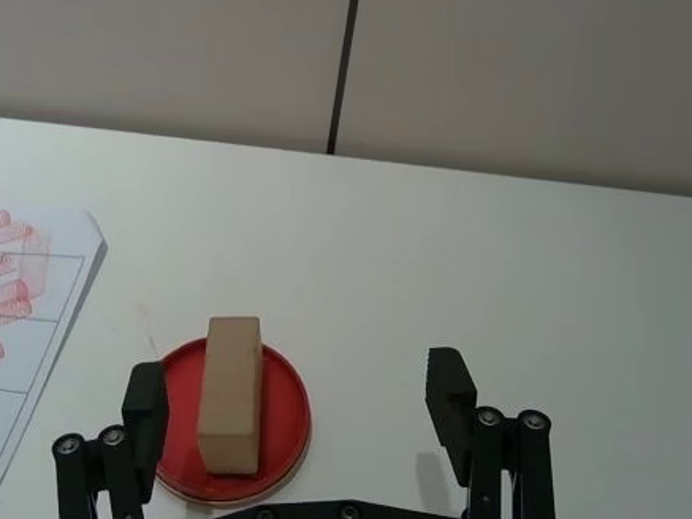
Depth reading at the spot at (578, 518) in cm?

Looks like 24.7 centimetres.

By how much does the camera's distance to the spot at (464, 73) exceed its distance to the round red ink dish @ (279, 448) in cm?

11.7 centimetres, approximately.

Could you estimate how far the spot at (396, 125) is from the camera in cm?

It's roughly 36.7 centimetres from the lens.

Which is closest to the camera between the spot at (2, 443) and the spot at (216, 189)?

The spot at (2, 443) is nearer the lens.

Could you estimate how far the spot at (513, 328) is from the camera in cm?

Roughly 29.4 centimetres.

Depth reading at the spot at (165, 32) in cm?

Close to 32.9 centimetres.

